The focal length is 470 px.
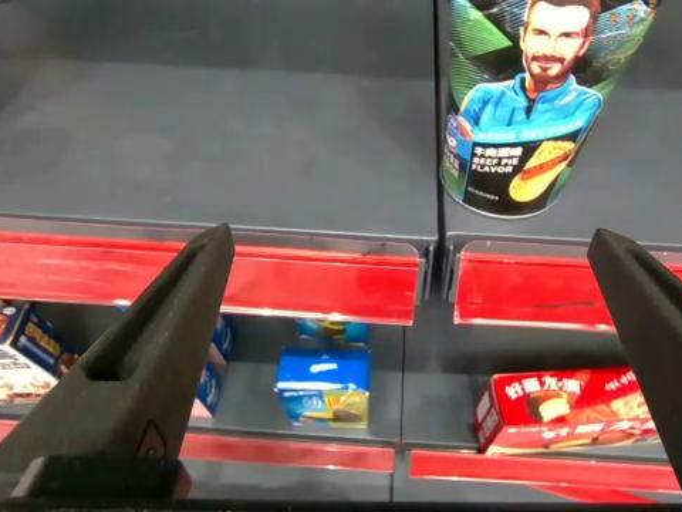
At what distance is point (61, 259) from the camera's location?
0.251 meters

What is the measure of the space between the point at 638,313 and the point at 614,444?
50.9 centimetres

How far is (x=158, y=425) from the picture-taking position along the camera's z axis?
8.3 cm

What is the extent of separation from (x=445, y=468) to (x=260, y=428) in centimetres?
22.0

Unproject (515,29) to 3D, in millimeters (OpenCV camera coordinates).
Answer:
(61, -80, 160)

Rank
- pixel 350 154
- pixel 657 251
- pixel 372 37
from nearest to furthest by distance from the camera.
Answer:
pixel 657 251 < pixel 350 154 < pixel 372 37

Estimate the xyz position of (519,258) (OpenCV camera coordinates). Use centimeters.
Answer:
(8.6, 0.1, 21.9)

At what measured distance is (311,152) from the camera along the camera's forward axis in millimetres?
284

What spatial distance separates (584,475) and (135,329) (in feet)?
1.929

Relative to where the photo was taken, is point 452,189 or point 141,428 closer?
point 141,428

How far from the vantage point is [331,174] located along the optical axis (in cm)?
27.4

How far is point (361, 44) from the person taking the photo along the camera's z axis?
347mm

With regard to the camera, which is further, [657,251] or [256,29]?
[256,29]

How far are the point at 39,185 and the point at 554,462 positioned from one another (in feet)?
1.816

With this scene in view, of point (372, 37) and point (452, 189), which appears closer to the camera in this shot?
point (452, 189)

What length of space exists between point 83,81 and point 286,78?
13.8cm

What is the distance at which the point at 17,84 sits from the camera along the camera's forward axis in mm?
332

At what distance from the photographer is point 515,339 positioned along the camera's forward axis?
0.591 metres

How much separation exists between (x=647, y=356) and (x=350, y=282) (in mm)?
154

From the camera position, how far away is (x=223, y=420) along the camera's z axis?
0.556 meters

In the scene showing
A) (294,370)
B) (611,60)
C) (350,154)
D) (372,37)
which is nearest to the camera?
(611,60)

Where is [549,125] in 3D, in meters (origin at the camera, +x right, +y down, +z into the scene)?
(0.086, -0.054, 0.185)

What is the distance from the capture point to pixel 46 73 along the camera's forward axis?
339mm
